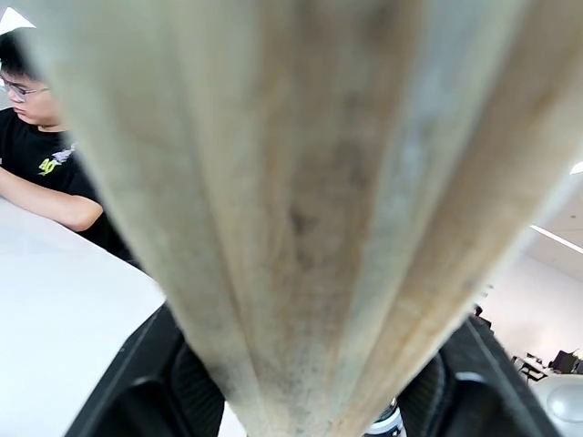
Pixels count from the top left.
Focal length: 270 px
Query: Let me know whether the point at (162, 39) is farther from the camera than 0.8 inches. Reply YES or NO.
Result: YES
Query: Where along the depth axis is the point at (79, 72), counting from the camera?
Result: 1.4 inches
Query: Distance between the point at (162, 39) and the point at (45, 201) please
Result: 39.6 inches
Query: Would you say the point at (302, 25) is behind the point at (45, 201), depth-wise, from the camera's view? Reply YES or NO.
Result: NO
